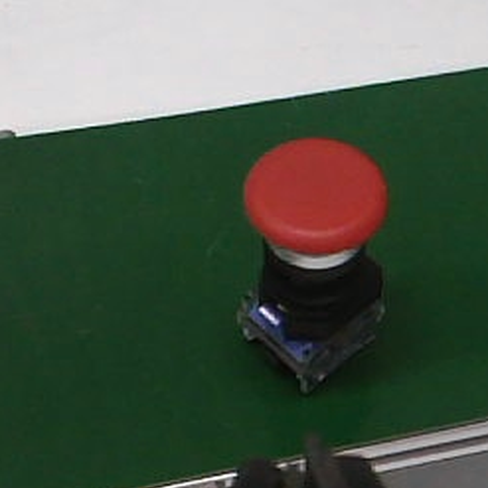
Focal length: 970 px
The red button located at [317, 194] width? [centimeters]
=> Roughly 3.7 centimeters
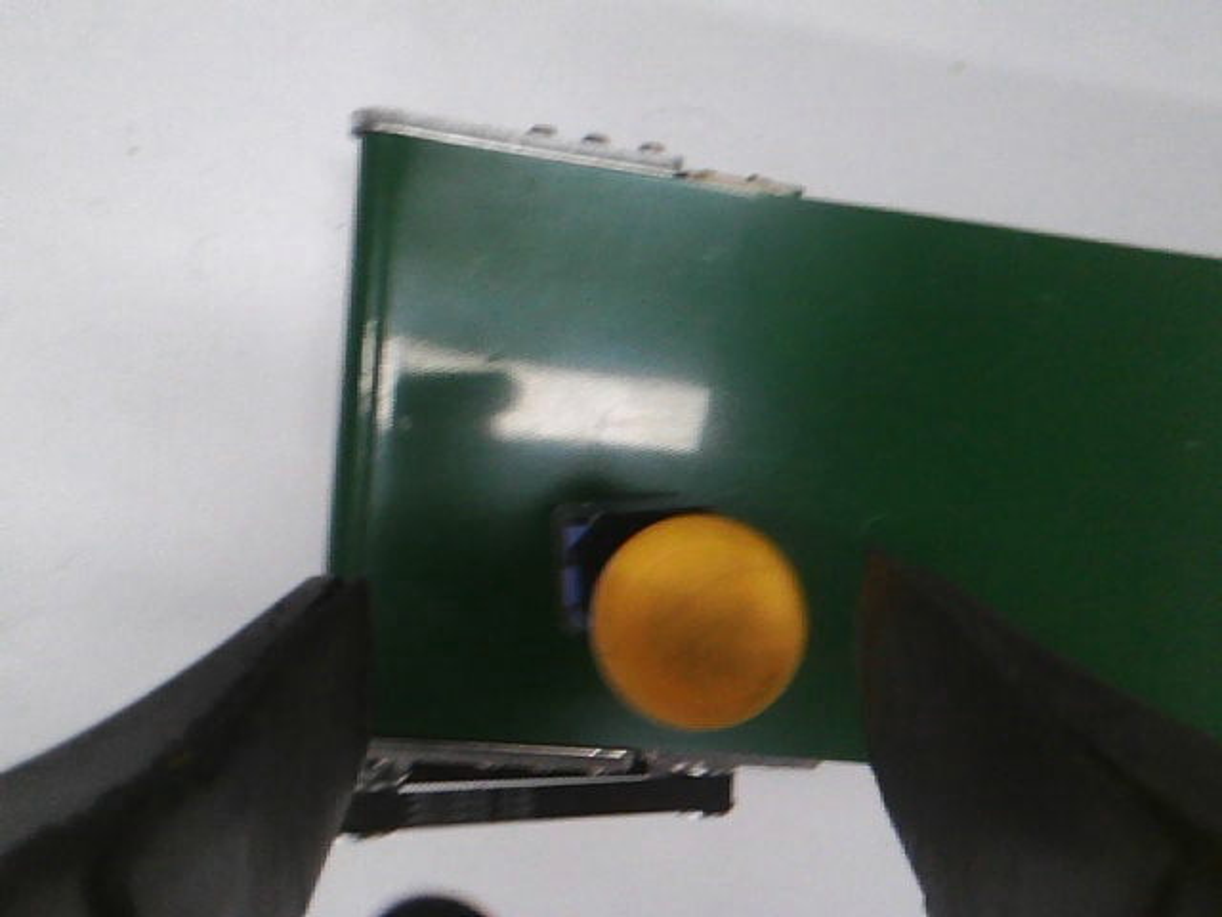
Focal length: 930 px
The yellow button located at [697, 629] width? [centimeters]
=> Roughly 3.7 centimeters
